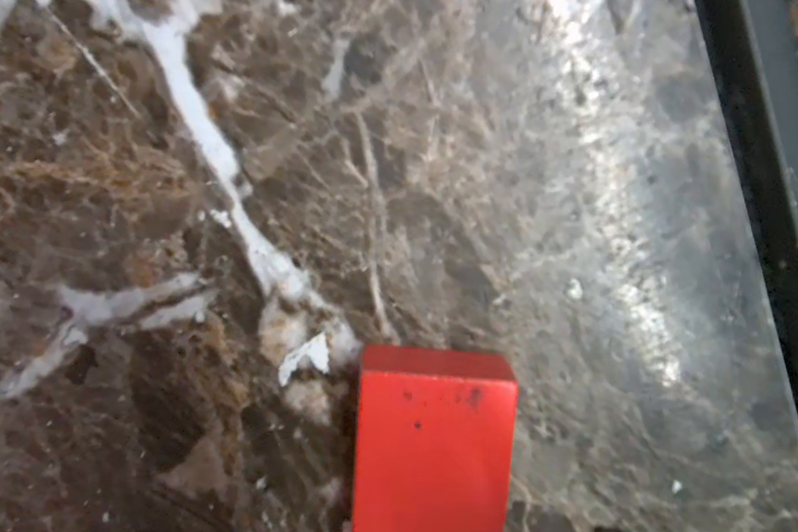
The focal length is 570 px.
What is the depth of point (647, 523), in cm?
12.5
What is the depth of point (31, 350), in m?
0.123
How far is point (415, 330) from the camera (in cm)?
12.1
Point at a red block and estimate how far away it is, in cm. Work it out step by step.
Location: (438, 399)
Endpoints: (352, 509), (504, 519)
Size in pixels = sqrt((504 - 352)^2 + (519 - 509)^2) = 152 px
Real size ≈ 2.9 cm
Distance = focal length * real size / size in pixels = 570 * 2.9 / 152 = 10.9 cm
